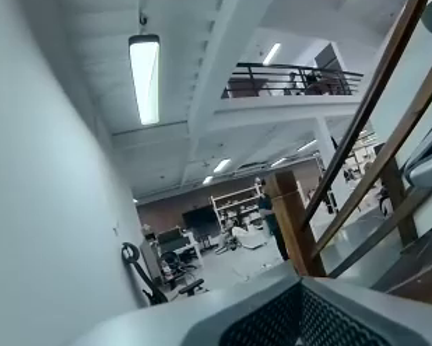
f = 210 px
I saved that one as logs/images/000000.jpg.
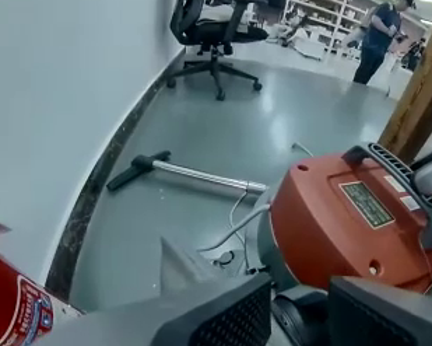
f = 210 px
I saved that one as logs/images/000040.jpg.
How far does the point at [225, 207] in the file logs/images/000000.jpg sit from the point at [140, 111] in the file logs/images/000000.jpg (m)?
The distance separating the point at [140, 111] in the file logs/images/000000.jpg and the point at [225, 207] in the file logs/images/000000.jpg is roughly 4.38 metres.
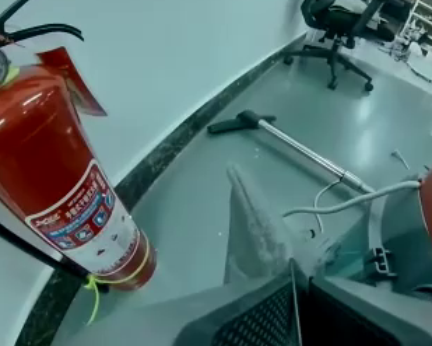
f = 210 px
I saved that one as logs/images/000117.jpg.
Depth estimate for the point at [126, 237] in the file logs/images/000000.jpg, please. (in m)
The estimated depth of the point at [126, 237] in the file logs/images/000000.jpg from the camera is 2.39 metres.
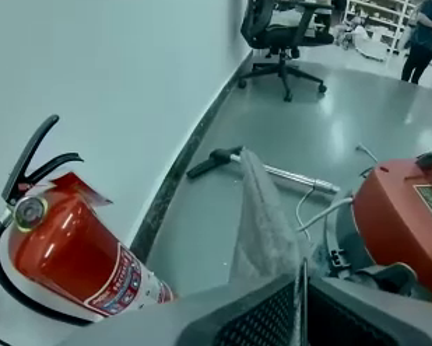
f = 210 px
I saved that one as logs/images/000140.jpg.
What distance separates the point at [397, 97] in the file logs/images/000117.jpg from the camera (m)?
From the lens, the point at [397, 97] in the file logs/images/000117.jpg is about 1.22 metres away.
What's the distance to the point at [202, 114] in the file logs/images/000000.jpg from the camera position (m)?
The point at [202, 114] in the file logs/images/000000.jpg has a depth from the camera of 2.75 metres.
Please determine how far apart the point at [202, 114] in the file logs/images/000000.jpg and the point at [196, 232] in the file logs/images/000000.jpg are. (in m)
In the real scene, the point at [202, 114] in the file logs/images/000000.jpg and the point at [196, 232] in the file logs/images/000000.jpg are separated by 4.13 metres, point to point.
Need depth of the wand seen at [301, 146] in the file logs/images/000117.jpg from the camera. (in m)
The distance from the camera to the wand seen at [301, 146] in the file logs/images/000117.jpg is 0.63 metres.
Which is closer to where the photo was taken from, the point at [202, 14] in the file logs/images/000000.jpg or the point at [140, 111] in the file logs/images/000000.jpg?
Between the point at [202, 14] in the file logs/images/000000.jpg and the point at [140, 111] in the file logs/images/000000.jpg, the lens is nearest to the point at [202, 14] in the file logs/images/000000.jpg.
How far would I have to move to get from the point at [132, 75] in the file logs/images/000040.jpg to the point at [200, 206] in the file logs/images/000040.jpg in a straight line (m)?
From the point at [132, 75] in the file logs/images/000040.jpg to the point at [200, 206] in the file logs/images/000040.jpg it is 0.71 metres.
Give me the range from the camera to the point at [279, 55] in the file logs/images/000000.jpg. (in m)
From the lens, the point at [279, 55] in the file logs/images/000000.jpg is about 4.63 metres away.
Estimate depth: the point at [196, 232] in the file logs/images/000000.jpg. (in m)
Looking through the camera, the point at [196, 232] in the file logs/images/000000.jpg is about 6.08 metres away.
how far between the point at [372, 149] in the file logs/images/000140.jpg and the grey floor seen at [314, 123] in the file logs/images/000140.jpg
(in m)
The distance separating the point at [372, 149] in the file logs/images/000140.jpg and the grey floor seen at [314, 123] in the file logs/images/000140.jpg is roughly 0.37 metres.
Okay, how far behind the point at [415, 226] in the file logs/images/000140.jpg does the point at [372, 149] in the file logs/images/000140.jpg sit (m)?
The range offset of the point at [372, 149] in the file logs/images/000140.jpg beyond the point at [415, 226] in the file logs/images/000140.jpg is 0.76 metres.
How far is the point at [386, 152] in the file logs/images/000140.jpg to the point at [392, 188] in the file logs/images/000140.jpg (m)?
The distance of the point at [386, 152] in the file logs/images/000140.jpg from the point at [392, 188] in the file logs/images/000140.jpg is about 1.00 metres.
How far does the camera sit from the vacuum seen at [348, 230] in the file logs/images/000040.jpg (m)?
From where the picture was taken, the vacuum seen at [348, 230] in the file logs/images/000040.jpg is about 0.15 metres away.
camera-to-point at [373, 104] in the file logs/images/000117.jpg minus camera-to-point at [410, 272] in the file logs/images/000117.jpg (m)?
Compared with the point at [410, 272] in the file logs/images/000117.jpg, the point at [373, 104] in the file logs/images/000117.jpg is farther from the lens by 0.96 metres.
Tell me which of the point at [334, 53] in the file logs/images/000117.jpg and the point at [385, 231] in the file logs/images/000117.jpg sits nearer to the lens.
In the depth comparison of the point at [334, 53] in the file logs/images/000117.jpg and the point at [385, 231] in the file logs/images/000117.jpg, the closer one is the point at [385, 231] in the file logs/images/000117.jpg.
